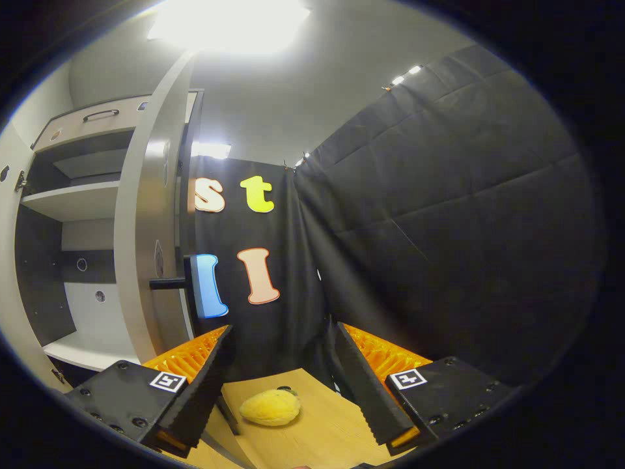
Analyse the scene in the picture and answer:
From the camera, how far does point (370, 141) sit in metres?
0.82

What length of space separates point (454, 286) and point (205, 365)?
73.7 cm

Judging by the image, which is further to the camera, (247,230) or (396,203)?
(247,230)

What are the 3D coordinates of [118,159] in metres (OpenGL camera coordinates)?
(-0.594, 0.281, -0.394)

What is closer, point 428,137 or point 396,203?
point 428,137

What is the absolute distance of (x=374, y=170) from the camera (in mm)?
832

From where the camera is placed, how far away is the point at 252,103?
1392 millimetres

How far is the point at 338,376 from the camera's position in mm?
896

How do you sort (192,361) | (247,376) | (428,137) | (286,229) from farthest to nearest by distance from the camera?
(286,229)
(247,376)
(428,137)
(192,361)

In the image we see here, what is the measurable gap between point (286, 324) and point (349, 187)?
0.83 meters

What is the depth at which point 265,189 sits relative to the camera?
3.865 feet

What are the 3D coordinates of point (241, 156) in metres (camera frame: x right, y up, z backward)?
(-0.537, 0.710, -1.462)

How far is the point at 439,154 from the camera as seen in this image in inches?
22.52

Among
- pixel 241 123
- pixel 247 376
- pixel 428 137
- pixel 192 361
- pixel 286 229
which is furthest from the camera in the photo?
pixel 241 123

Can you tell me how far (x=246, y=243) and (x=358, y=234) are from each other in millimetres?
544

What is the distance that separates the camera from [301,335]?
38.51 inches

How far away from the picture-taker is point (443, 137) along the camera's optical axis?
1.763 feet

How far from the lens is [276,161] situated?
1.49 m

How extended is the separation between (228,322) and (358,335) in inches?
34.44

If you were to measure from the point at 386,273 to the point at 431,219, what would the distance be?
31.6 cm

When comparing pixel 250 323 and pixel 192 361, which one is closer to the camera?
pixel 192 361

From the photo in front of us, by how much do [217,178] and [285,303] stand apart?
844 millimetres

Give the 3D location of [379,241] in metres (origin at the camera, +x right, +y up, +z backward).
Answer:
(0.282, -0.034, -0.841)
